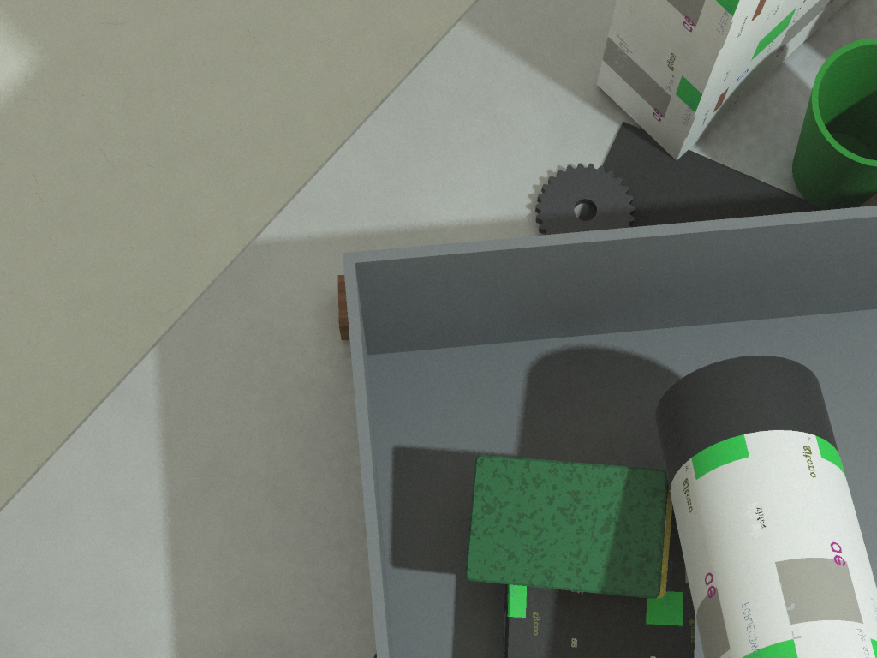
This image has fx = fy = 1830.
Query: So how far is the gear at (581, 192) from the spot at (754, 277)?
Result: 12.8 cm
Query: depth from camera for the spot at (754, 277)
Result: 85.7 cm
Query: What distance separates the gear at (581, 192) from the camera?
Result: 95.0 cm
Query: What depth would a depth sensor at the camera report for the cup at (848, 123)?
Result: 95.2 cm
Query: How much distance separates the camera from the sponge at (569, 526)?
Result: 83.4 cm
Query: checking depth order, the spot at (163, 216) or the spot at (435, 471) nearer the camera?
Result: the spot at (435, 471)
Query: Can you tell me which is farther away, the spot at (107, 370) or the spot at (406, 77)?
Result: the spot at (107, 370)
